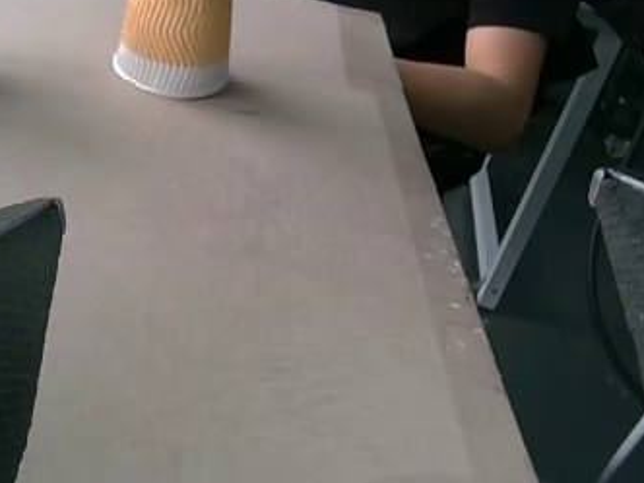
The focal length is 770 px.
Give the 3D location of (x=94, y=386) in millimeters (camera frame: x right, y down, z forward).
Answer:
(-70, 45, 236)

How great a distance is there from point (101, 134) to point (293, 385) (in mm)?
182

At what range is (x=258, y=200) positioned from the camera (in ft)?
1.190

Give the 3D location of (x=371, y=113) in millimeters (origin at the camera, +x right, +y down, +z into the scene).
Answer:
(32, -84, 498)

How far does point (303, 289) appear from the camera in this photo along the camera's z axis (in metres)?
0.313

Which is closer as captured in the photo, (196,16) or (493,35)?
(196,16)

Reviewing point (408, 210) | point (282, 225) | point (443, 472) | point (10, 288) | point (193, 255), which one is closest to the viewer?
point (10, 288)

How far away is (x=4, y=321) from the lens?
8.0 cm

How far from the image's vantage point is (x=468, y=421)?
0.900ft

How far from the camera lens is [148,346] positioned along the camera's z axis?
259 millimetres

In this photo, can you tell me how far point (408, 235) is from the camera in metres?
0.375

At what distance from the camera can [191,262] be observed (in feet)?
1.005

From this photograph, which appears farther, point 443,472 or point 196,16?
point 196,16

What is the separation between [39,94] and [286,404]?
235mm

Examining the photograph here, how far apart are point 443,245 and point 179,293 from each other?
0.473ft

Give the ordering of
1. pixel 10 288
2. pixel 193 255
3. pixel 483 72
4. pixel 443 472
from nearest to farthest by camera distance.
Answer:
pixel 10 288, pixel 443 472, pixel 193 255, pixel 483 72

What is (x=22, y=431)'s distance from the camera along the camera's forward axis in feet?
0.280

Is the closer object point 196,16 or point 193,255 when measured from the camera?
point 193,255

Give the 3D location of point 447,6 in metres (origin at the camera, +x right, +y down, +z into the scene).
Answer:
(0.151, -0.285, 0.922)

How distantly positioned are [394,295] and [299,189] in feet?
0.282

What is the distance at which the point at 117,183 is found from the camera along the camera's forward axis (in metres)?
0.340

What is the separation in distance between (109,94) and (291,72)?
0.487ft

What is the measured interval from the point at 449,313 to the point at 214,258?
3.94 inches
